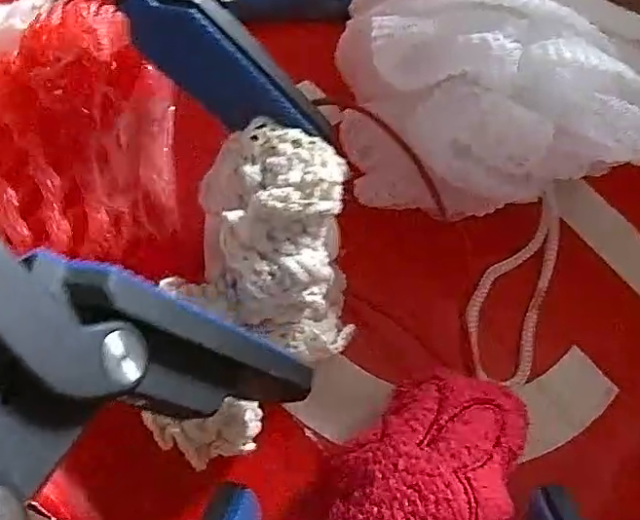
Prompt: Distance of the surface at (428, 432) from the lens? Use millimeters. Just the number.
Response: 117

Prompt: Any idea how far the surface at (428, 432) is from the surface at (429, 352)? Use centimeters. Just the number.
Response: 4.1

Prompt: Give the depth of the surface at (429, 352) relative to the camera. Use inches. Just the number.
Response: 6.1

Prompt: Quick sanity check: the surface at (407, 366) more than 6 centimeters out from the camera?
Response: Yes.

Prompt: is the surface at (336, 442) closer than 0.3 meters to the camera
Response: Yes.

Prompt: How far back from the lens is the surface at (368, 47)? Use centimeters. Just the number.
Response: 14.2

